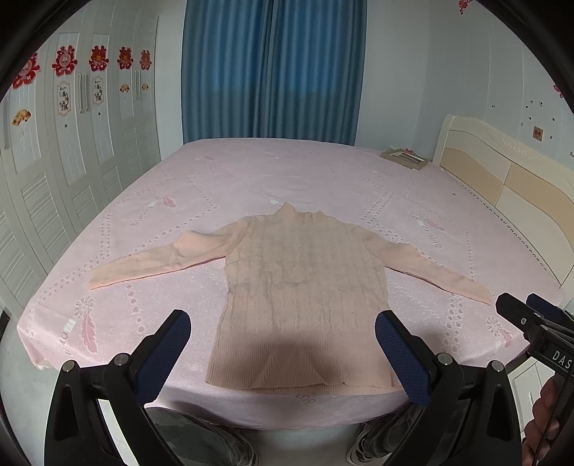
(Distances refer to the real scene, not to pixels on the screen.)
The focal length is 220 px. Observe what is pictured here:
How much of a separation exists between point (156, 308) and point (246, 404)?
0.827ft

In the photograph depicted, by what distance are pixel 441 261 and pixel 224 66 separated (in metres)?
2.371

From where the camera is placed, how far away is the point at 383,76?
161.6 cm

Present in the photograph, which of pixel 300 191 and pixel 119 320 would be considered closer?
pixel 119 320

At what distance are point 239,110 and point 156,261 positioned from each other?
80.15 inches

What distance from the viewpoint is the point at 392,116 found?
1.894 m

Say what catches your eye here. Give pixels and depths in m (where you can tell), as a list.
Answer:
- pink bed (251, 186): 0.833 m
- small peach knitted sweater (305, 287): 0.442 m
- cream headboard (502, 179)

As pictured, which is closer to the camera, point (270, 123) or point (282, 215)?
point (282, 215)

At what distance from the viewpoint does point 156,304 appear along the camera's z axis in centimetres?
38.7

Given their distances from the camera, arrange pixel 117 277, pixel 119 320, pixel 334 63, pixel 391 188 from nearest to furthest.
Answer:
pixel 119 320
pixel 117 277
pixel 391 188
pixel 334 63

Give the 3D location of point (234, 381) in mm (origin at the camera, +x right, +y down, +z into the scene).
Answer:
(-75, 201, 286)

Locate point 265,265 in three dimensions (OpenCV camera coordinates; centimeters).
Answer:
(-4.1, 3.7, 48.5)

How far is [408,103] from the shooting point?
176.4cm

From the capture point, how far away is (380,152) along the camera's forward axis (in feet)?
5.107

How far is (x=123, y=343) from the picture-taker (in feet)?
0.986

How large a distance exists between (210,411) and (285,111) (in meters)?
2.328

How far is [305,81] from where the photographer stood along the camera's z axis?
67.64 inches

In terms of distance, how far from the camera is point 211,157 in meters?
1.144
